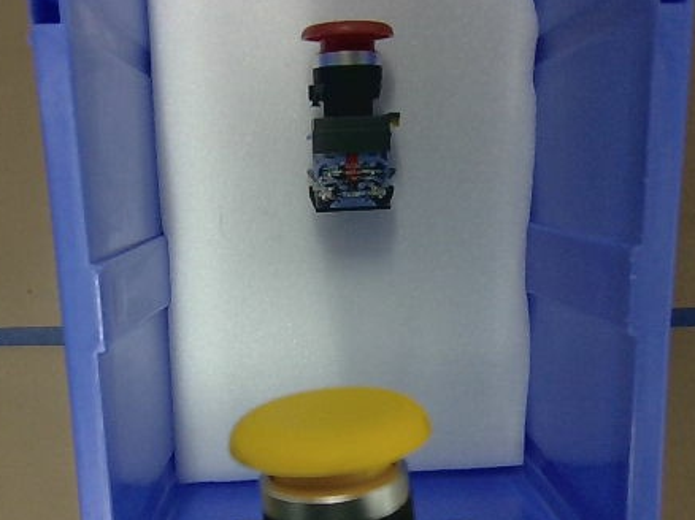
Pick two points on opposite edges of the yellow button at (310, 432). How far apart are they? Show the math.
Physical size ≈ 4.0 cm
Opposite edges: (232, 432), (430, 432)
Size in pixels = 430 - 232 = 198 px
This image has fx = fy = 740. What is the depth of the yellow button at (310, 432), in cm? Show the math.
Distance from the camera = focal length * physical size / size in pixels = 740 * 4.0 / 198 = 14.9 cm
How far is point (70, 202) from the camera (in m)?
0.259
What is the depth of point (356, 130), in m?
0.332
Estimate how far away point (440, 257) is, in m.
0.372
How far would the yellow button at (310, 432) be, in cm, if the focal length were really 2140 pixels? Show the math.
Distance from the camera = focal length * physical size / size in pixels = 2140 * 4.0 / 198 = 43.2 cm
